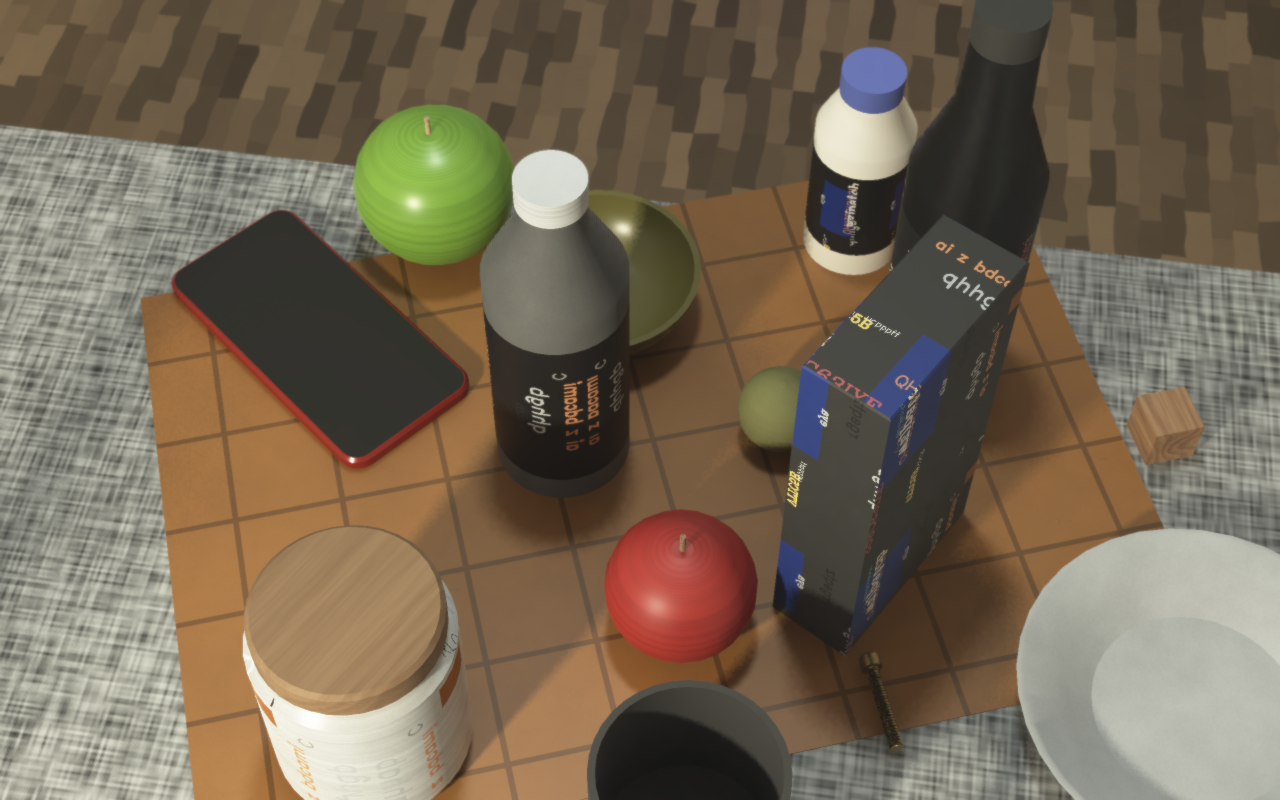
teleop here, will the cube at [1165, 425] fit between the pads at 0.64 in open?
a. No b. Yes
a. No

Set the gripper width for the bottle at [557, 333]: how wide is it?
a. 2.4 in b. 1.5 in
a. 2.4 in

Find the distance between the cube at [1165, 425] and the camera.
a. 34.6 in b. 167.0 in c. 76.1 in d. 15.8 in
a. 34.6 in

